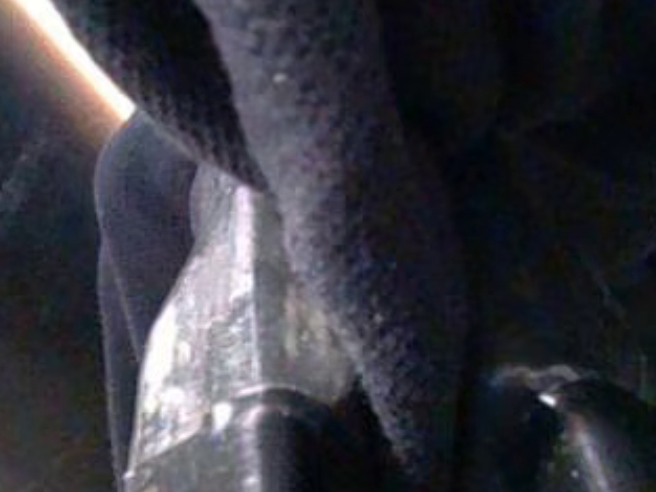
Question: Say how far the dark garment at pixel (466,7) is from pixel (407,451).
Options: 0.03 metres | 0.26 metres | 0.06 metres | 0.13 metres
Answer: 0.03 metres

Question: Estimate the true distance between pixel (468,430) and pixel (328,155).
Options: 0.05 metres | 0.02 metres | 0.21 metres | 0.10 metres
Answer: 0.02 metres

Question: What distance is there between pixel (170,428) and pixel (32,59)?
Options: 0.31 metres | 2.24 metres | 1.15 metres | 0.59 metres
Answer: 0.31 metres

